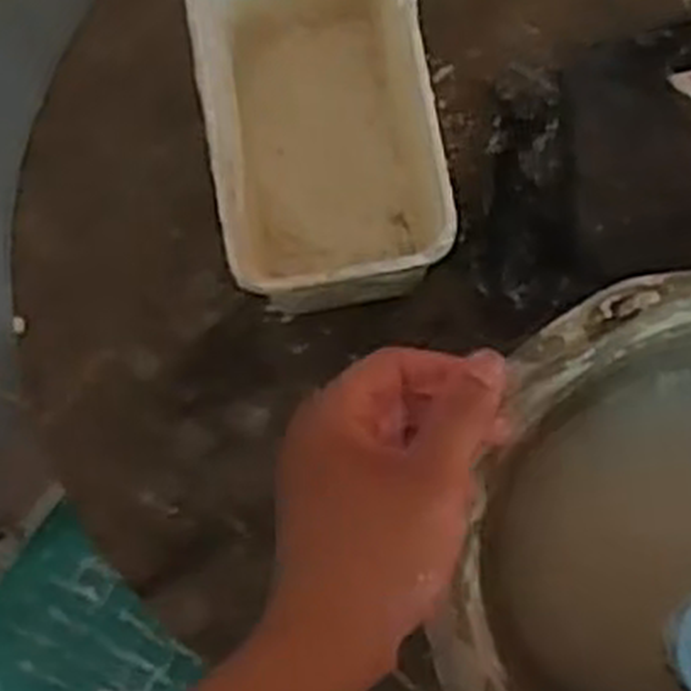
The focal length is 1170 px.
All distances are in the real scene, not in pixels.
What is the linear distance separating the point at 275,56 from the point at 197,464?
0.796ft

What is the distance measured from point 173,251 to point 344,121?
0.13 metres

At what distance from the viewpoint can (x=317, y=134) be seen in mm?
688

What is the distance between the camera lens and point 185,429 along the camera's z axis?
0.68 metres

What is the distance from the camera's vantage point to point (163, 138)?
0.70 metres

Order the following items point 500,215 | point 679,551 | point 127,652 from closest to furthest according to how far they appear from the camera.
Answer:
point 679,551, point 500,215, point 127,652

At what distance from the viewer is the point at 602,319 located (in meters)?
0.52

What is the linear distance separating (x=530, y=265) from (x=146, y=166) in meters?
0.23

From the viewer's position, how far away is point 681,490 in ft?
1.94

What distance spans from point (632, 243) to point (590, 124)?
69mm

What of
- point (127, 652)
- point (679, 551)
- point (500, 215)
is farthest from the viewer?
point (127, 652)

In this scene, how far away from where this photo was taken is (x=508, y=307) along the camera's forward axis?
675 mm

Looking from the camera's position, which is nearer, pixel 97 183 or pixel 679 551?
pixel 679 551

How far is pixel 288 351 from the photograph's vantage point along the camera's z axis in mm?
686

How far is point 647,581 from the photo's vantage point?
1.953ft

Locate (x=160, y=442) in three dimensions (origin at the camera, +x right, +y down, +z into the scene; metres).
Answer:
(-0.107, 0.056, 0.675)

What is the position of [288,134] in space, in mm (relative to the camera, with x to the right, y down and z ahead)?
(-33, -124, 688)

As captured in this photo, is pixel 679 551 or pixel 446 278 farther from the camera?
pixel 446 278

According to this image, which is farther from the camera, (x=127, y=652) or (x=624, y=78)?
(x=127, y=652)

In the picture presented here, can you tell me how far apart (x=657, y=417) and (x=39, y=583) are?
21.19 inches

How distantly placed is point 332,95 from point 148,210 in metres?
0.13

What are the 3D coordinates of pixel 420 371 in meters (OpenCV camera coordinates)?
(0.030, 0.010, 0.467)

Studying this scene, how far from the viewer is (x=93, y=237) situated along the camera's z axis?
0.68 meters
